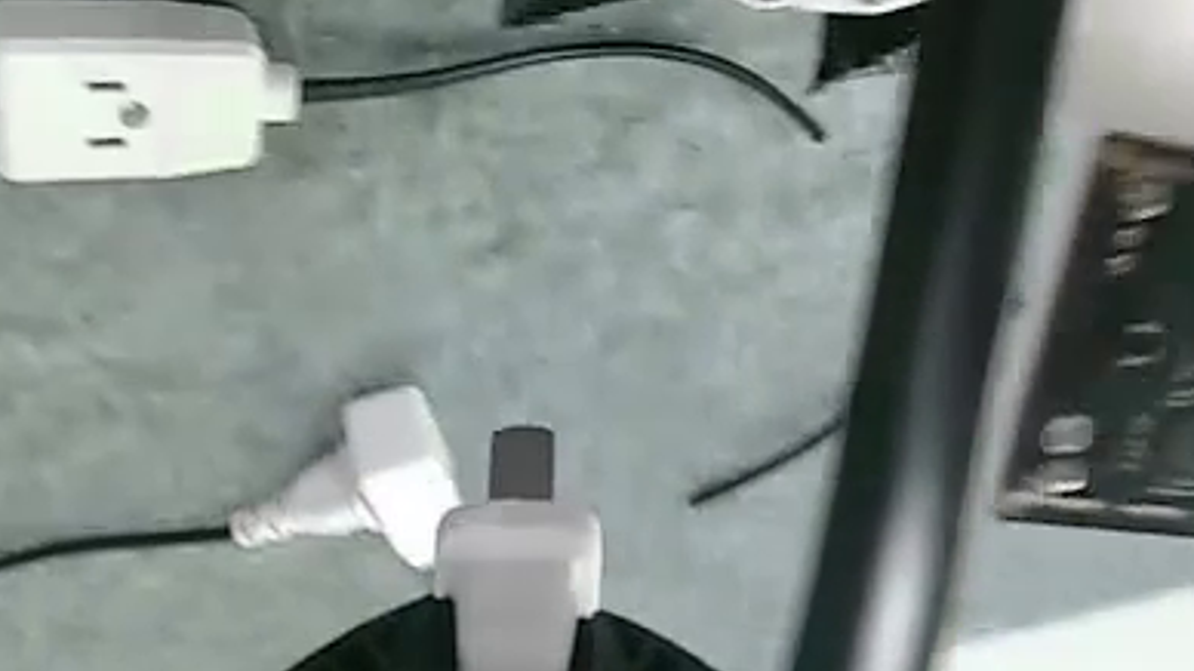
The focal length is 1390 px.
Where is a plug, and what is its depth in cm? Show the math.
Location: (103, 90)
Edge pixels: (138, 1), (138, 176)
Span in pixels = 176 - 1 = 175 px
Physical span: about 3.3 cm
Depth = focal length * physical span / span in pixels = 1390 * 3.3 / 175 = 26.2 cm
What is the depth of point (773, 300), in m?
0.40
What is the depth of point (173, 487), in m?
0.39
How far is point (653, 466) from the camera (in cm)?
44.6
